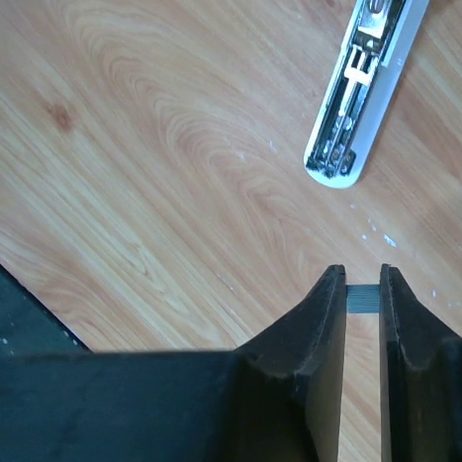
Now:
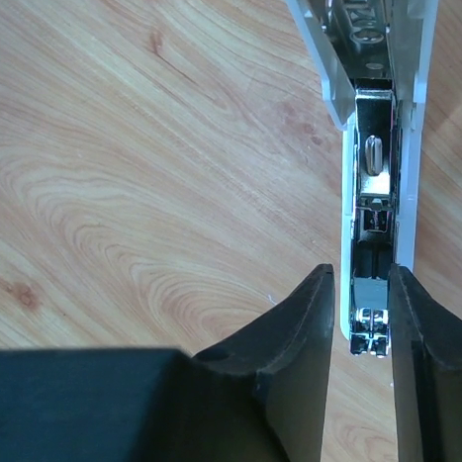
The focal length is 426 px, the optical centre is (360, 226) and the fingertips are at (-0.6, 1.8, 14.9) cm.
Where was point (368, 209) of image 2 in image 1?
[360, 49]
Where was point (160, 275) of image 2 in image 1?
[180, 112]
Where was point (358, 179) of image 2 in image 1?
[358, 23]
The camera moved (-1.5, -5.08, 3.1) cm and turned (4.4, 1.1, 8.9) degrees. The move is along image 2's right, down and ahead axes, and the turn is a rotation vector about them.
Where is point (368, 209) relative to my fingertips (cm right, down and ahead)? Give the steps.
Same point in image 1: (360, 49)
Lens distortion: small
Without the rotation = (360, 49) rotated by (-4.4, -1.1, -8.9) degrees = (328, 89)
Shift in y = 89 - 209 = -120 px
Pixels from centre = 89 - 226 = -137 px
Depth = (focal length × move down - pixels from centre × move ahead) / shift = (426 × (-5.08) - (-137) × 3.1) / (-120) = (-2164.08 - (-424.7)) / (-120) = -1739.38 / (-120) = 14.5 cm
Right of the camera = (x - centre x) × depth / focal length = (368 - 360) × 14.5 / 426 = 0.3 cm
Down from the camera = (y - centre y) × depth / focal length = (209 - 226) × 14.5 / 426 = -0.6 cm
From the fingertips = (right, down, depth) - fingertips = (0.3, -0.6, 14.5) - (-0.6, 1.8, 14.9) = (0.9, -2.4, -0.4) cm
Is that point where the fingertips would close? no
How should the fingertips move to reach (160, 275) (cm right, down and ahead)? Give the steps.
Same point in image 1: (180, 112)
Lens distortion: small
Without the rotation = (180, 112) rotated by (-4.4, -1.1, -8.9) degrees = (160, 175)
Shift in y = 175 - 275 = -100 px
Pixels from centre = 175 - 226 = -51 px
Depth = (focal length × move down - pixels from centre × move ahead) / shift = (426 × (-5.08) - (-51) × 3.1) / (-100) = (-2164.08 - (-158.1)) / (-100) = -2005.98 / (-100) = 20.1 cm
Right of the camera = (x - centre x) × depth / focal length = (160 - 360) × 20.1 / 426 = -9.4 cm
Down from the camera = (y - centre y) × depth / focal length = (275 - 226) × 20.1 / 426 = 2.3 cm
From the fingertips = (right, down, depth) - fingertips = (-9.4, 2.3, 20.1) - (-0.6, 1.8, 14.9) = (-8.8, 0.5, 5.2) cm
Is that point where the fingertips would close? no
